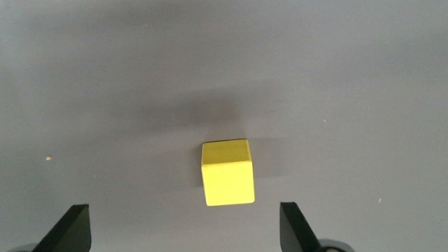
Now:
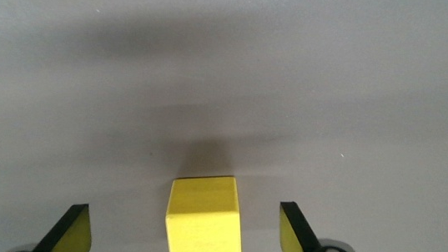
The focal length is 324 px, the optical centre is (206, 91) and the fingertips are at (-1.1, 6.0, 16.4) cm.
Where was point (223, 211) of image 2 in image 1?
[240, 161]
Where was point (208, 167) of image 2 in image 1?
[227, 133]
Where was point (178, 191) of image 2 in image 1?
[207, 150]
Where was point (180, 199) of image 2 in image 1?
[210, 155]
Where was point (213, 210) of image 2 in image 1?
[233, 160]
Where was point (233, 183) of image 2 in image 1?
[246, 143]
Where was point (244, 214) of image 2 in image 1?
[255, 162]
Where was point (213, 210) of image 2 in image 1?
[234, 160]
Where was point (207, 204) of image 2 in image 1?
[229, 157]
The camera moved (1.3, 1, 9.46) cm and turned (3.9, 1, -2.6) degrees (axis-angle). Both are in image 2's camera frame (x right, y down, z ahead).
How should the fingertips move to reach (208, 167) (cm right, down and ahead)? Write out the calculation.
In image 1: (227, 133)
Lens distortion: small, but the parallax is too slight for a reliable depth
Depth ≈ 25.9 cm
Right of the camera = (x - centre x) * depth / focal length = (208 - 206) * 25.9 / 324 = 0.2 cm
Down from the camera = (y - centre y) * depth / focal length = (167 - 91) * 25.9 / 324 = 6.1 cm
Offset = (right, down, depth) - fingertips = (0.2, 6.1, 25.9) - (-1.1, 6.0, 16.4) = (1.3, 0.1, 9.5) cm
Between the fingers? no
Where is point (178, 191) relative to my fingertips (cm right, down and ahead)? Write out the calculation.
In image 1: (207, 150)
Lens distortion: small
Without the rotation = (207, 150) rotated by (-3.9, -1, 2.6) degrees = (198, 173)
Disparity in x = 198 - 178 = 20 px
Pixels from centre = 198 - 206 = -8 px
Depth = (focal length * move right - pixels from centre * move ahead) / disparity = (324 * 1.3 - (-8) * 9.46) / 20 = (421.2 - (-75.68)) / 20 = 496.88 / 20 = 24.8 cm
Right of the camera = (x - centre x) * depth / focal length = (178 - 206) * 24.8 / 324 = -2.1 cm
Down from the camera = (y - centre y) * depth / focal length = (191 - 91) * 24.8 / 324 = 7.7 cm
Offset = (right, down, depth) - fingertips = (-2.1, 7.7, 24.8) - (-1.1, 6.0, 16.4) = (-1.0, 1.7, 8.4) cm
Between the fingers? no
